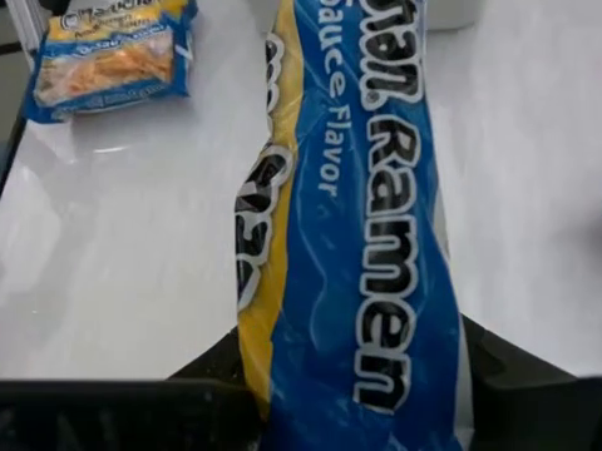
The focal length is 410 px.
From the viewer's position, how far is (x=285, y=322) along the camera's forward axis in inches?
2.26

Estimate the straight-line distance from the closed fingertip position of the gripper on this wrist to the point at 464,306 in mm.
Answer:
138

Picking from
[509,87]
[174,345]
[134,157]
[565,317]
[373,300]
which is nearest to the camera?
[373,300]

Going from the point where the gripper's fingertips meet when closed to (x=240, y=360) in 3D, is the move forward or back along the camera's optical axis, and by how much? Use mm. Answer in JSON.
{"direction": "back", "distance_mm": 46}

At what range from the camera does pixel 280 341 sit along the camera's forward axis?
0.187ft

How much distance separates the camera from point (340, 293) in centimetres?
5.6

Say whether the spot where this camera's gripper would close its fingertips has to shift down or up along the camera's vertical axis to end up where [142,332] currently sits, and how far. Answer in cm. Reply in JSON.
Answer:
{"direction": "down", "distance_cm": 4.7}

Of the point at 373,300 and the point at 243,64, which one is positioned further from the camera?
the point at 243,64

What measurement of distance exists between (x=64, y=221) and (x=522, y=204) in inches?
12.24

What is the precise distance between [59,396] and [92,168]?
1.048 ft

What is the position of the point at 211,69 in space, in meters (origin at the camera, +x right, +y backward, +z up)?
(-0.074, -0.334, 0.129)

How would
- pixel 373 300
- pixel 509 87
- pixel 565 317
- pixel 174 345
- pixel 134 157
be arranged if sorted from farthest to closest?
pixel 134 157
pixel 509 87
pixel 174 345
pixel 565 317
pixel 373 300

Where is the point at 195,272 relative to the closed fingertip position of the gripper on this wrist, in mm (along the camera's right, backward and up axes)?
(-78, -150, -11)

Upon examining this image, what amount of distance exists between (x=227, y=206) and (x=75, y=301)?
11.9cm

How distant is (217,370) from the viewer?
60mm

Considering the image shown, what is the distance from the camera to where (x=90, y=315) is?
26.1cm

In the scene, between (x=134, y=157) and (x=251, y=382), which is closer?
(x=251, y=382)

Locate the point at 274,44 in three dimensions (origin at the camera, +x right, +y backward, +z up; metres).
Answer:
(-0.005, -0.073, 0.033)

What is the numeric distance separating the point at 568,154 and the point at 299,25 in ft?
0.776

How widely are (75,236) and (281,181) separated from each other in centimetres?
27.8

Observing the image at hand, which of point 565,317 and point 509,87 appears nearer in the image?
point 565,317

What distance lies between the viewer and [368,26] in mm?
68

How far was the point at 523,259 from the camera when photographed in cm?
22.3

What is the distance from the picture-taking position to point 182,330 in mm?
245

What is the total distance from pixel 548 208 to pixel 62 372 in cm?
30.9

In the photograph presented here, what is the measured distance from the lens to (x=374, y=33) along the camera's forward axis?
67 millimetres

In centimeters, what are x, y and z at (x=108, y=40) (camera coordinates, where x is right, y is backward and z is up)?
(-15.4, -32.0, 14.7)
